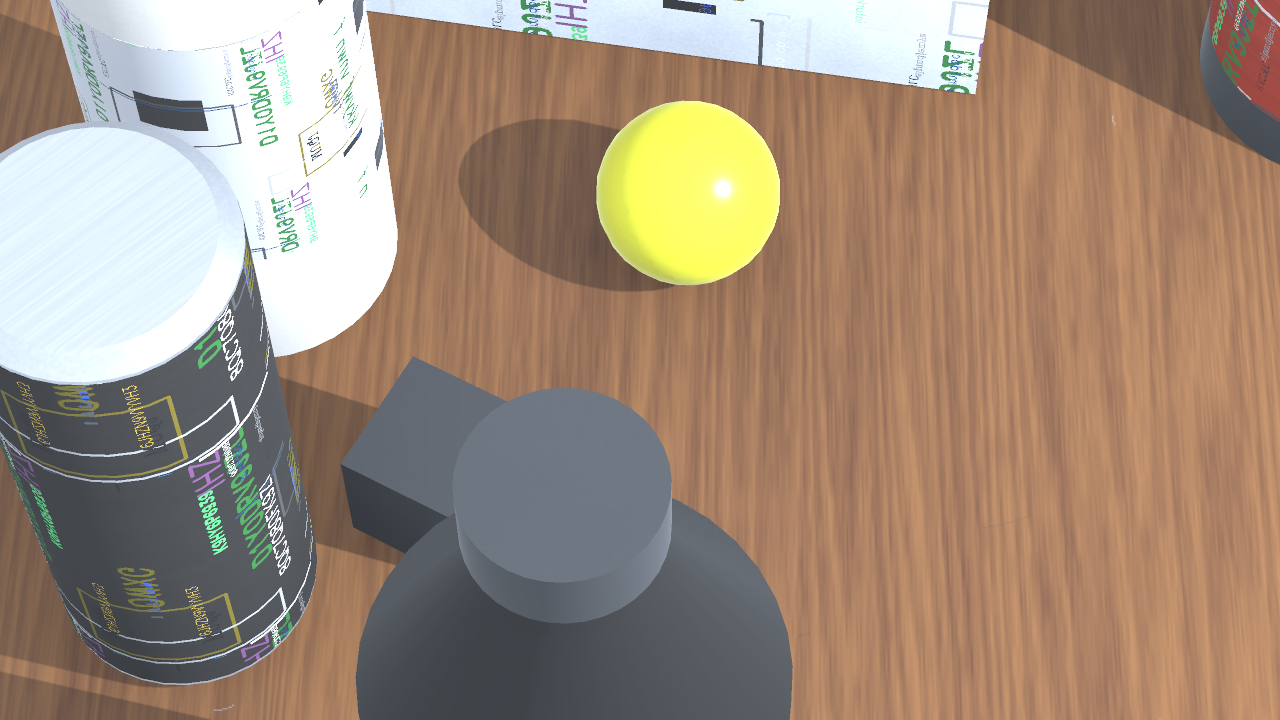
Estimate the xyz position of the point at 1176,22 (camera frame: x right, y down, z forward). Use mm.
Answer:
(124, -78, 714)

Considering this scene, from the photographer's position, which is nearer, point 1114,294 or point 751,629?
point 751,629

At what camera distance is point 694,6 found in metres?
0.693

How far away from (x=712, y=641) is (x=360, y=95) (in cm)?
20.3

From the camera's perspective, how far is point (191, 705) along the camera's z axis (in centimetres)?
63.1

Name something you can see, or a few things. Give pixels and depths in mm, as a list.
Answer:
- ball (688, 193): 648 mm

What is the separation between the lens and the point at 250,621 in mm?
615

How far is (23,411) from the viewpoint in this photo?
53.4 centimetres

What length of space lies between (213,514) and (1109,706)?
0.188 m

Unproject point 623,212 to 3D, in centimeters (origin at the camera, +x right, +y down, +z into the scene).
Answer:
(-0.4, -3.1, 65.5)

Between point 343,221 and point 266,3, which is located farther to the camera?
point 343,221

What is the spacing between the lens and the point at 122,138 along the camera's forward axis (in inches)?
21.22

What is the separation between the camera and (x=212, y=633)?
611mm

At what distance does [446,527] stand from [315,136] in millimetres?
160

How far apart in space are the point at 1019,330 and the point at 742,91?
0.087 metres

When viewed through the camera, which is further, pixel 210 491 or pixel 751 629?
pixel 210 491

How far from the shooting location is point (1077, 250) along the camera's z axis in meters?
0.683

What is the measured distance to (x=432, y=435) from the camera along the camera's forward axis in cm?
62.9
